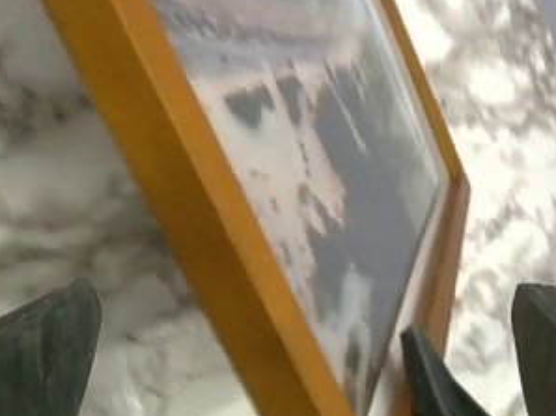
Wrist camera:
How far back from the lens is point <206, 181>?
Relative to the camera, point <206, 181> sits at a depth of 0.203 metres.
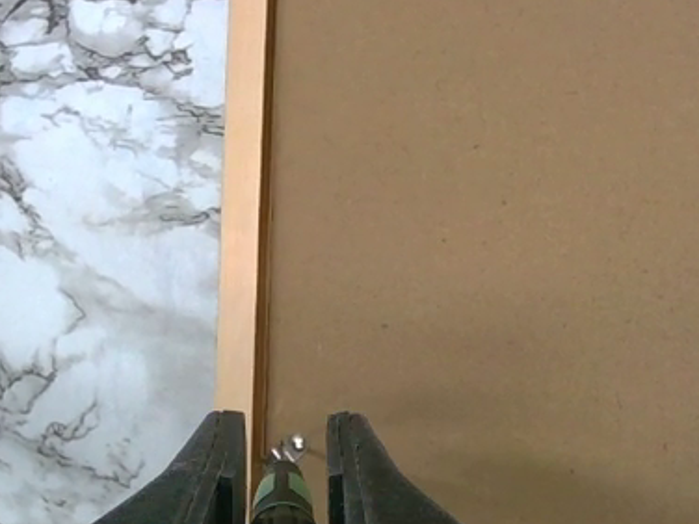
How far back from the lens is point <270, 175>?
Relative to the camera, point <270, 175> sits at a depth of 0.251 metres.
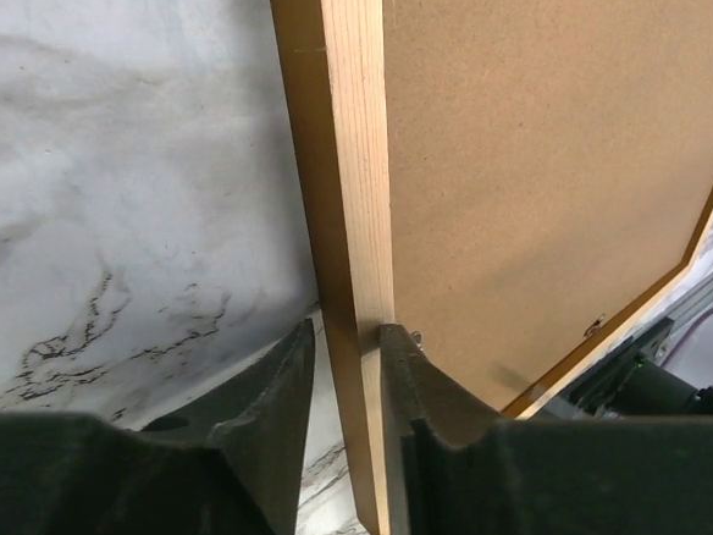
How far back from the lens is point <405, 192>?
Relative to the camera, point <405, 192> sits at a depth of 0.144 metres.
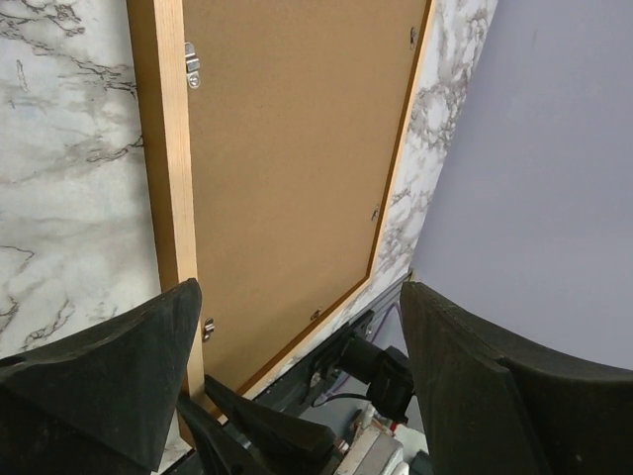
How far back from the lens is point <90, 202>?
Relative to the camera, point <90, 202> sits at a depth of 0.195 metres.
